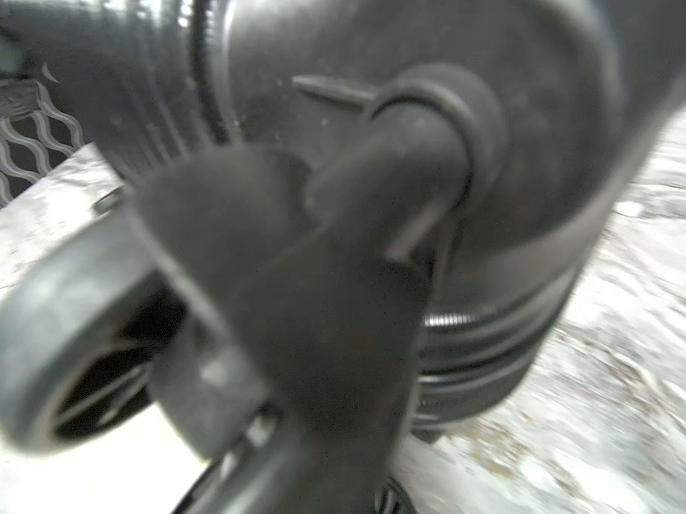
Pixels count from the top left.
<question>The point at (54, 237) vs the point at (238, 414): is the first one farther from the camera?</question>
<answer>Yes.</answer>
<question>Of the point at (649, 367) and the point at (430, 491), which one is farther from the camera?</question>
<answer>point at (649, 367)</answer>
<question>So how far away from us is the point at (660, 441) in this picture (cm)? A rough figure will do. Leave out the unit.</question>
<answer>18</answer>
<question>the depth at the point at (95, 491) (cm)? A rough figure will do. Leave out the unit.</question>
<answer>19</answer>
<question>Distance from the point at (528, 460) to the point at (660, 441) (cm)? A rough figure will do. Leave out the unit.</question>
<answer>7</answer>
<question>Camera-to-point at (528, 460) range (cm)? A rough figure will do. Leave out the unit.</question>
<answer>18</answer>
